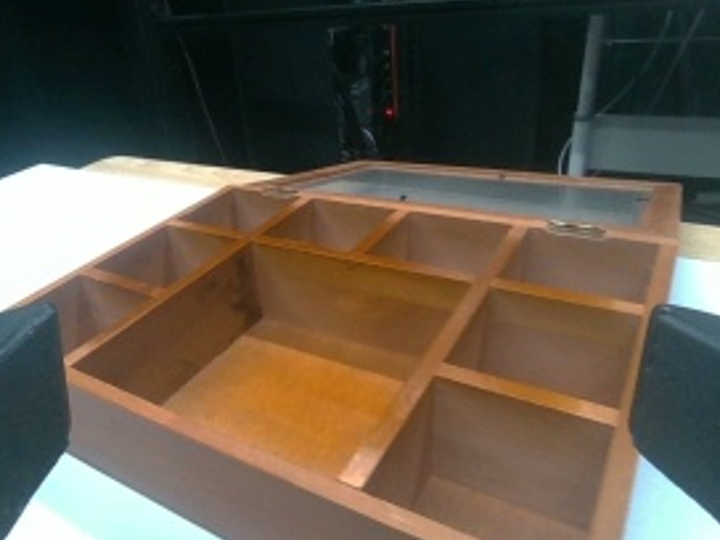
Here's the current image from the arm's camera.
Straight-line distance, the spot at 86,525 to the spot at 199,35? Use millimetres. A rough figure will do. Answer in JSON. -> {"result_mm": 1546}
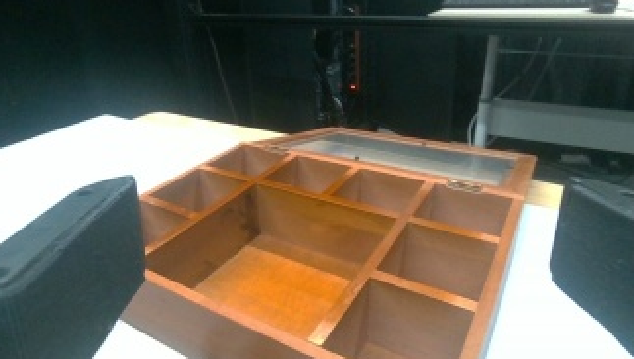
Straight-line distance, the spot at 118,291 to the spot at 146,8? Use millimetres. A rough figure will do. Answer in JSON. -> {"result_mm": 1613}
